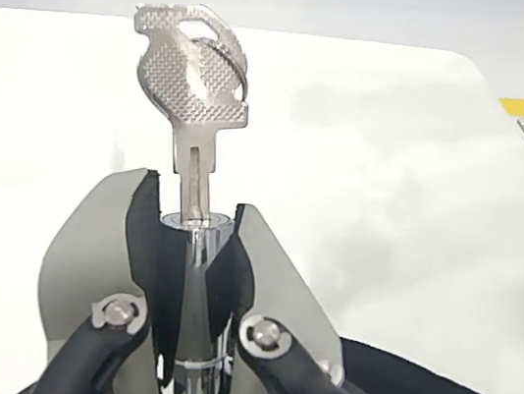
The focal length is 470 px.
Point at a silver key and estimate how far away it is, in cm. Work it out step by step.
Location: (193, 79)
Edge pixels: (188, 6), (201, 222)
Span in pixels = √((201 − 188)² + (222 − 6)²) = 216 px
Real span ≈ 5.2 cm
Depth = focal length × real span ÷ span in pixels = 470 × 5.2 ÷ 216 = 11.3 cm
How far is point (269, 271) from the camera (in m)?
0.104
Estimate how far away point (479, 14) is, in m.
2.034
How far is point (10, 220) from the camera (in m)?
0.287
